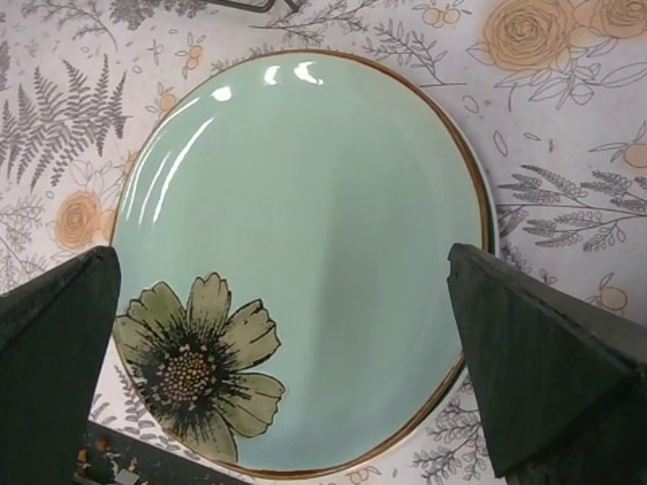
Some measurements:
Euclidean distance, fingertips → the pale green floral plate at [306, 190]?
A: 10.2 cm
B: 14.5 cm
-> B
